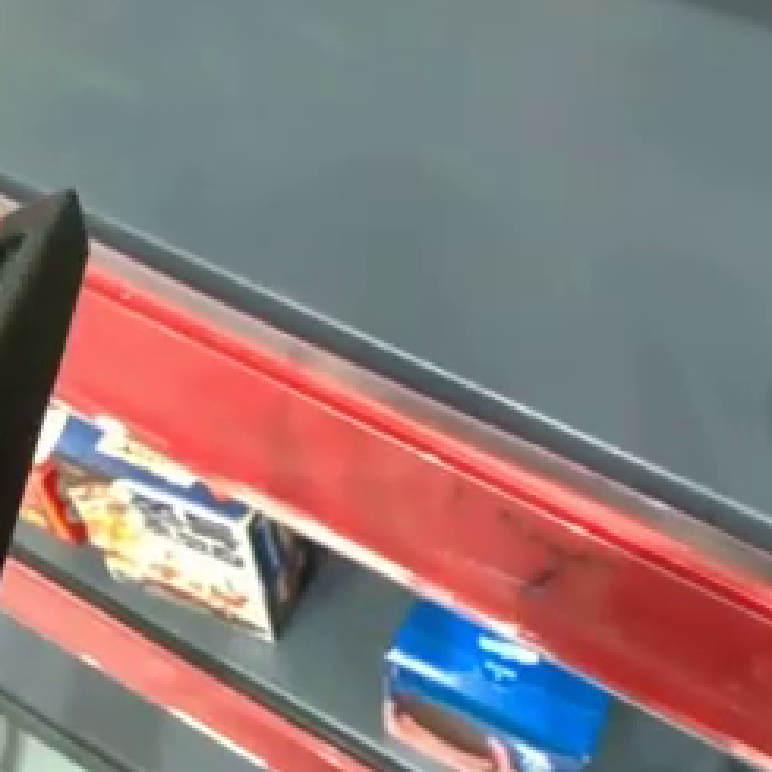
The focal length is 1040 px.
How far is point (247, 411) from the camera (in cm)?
24.5
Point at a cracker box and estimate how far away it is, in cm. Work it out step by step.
Position in the image: (493, 707)
Edges: (389, 653), (586, 761)
Apparent size = sqrt((586 - 389)^2 + (761 - 653)^2) = 225 px
Physical size: about 9.4 cm
Distance from the camera = focal length * physical size / apparent size = 1040 * 9.4 / 225 = 43.4 cm
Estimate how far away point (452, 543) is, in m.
0.229
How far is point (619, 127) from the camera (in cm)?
27.2
